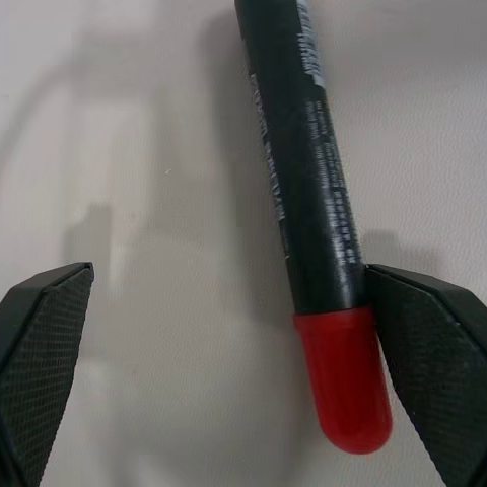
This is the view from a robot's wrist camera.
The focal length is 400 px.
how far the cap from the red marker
The distance is about 4.1 cm.
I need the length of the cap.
3.2 cm.
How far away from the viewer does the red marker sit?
I'd say 9.5 cm.
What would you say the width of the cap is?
Maybe 1.7 cm.
